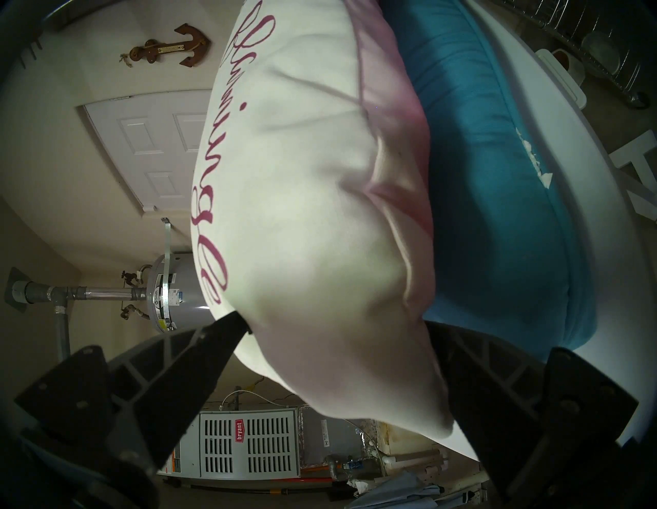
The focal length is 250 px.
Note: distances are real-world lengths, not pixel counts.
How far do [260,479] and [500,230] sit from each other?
5.344ft

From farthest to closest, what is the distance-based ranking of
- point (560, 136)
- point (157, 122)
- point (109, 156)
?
point (109, 156), point (157, 122), point (560, 136)

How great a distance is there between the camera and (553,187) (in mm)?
105

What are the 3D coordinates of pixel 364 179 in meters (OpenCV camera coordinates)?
(0.013, -0.025, 0.084)

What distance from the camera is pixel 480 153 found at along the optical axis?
0.404 feet

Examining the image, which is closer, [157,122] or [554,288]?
[554,288]

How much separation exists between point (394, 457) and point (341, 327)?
159.1 cm

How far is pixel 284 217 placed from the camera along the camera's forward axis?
3.46 inches

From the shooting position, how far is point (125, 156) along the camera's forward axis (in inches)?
45.81

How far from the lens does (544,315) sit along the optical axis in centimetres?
9.6

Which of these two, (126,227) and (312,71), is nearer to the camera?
(312,71)

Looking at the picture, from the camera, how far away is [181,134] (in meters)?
1.119

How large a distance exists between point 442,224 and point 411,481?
1395mm

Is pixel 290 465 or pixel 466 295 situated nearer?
pixel 466 295

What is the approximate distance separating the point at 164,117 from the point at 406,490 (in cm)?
198.6

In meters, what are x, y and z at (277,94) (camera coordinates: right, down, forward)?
(-0.023, -0.073, 0.110)

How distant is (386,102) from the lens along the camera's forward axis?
102 millimetres

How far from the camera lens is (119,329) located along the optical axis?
1.952 metres

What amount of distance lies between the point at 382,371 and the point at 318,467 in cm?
168.3

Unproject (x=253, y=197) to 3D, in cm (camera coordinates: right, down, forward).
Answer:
(-2.9, -2.2, 9.9)

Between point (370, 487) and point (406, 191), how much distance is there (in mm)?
1573

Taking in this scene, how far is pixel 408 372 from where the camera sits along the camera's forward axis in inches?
2.98

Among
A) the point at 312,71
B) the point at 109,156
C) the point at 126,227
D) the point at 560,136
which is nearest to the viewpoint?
the point at 312,71
